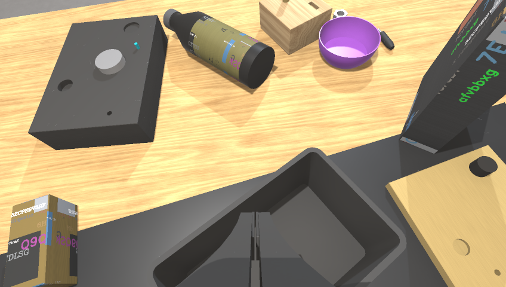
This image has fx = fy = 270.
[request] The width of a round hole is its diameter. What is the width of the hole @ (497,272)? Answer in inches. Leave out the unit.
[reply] 0.2
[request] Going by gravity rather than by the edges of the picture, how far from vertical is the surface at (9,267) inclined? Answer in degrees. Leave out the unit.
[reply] 90
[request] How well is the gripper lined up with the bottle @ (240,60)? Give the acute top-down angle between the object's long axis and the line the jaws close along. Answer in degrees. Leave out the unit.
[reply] 39
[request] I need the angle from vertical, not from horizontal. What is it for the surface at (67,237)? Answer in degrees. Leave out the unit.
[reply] 0
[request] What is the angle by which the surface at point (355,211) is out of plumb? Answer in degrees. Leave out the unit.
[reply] 0
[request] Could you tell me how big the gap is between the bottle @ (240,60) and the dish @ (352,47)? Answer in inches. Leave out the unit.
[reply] 2.6
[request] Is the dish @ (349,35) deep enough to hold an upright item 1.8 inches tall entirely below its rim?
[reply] nope
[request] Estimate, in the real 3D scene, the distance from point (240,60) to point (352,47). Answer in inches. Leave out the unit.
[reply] 7.1
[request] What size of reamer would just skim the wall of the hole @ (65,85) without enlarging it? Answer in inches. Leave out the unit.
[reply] 0.8
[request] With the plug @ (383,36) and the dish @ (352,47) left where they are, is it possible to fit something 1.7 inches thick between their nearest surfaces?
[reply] nope
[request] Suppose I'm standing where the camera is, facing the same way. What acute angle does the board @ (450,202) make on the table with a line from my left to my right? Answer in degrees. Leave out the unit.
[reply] 71
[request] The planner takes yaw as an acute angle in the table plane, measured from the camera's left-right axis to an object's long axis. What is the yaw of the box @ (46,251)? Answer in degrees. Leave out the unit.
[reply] 72
